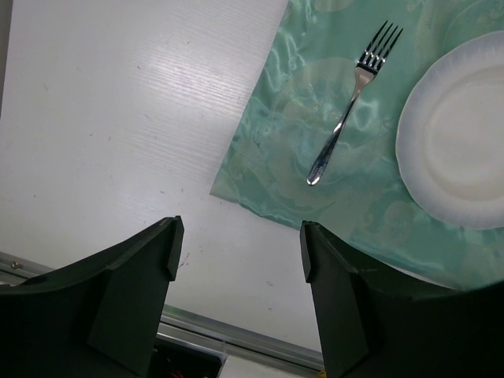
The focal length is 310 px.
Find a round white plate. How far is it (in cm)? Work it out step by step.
Position in the image: (450, 131)
Opposite edges: (450, 52), (450, 223)
Size in pixels = 223 - 52 = 171 px
Physical size: about 18.3 cm
Depth = focal length * physical size / size in pixels = 310 * 18.3 / 171 = 33.2 cm
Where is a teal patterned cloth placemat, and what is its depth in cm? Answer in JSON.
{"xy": [361, 200], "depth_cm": 38.0}
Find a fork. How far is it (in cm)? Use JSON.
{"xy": [373, 58], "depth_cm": 33.7}
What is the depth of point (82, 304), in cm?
6.9
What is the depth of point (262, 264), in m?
0.42
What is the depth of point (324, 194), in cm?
38.0
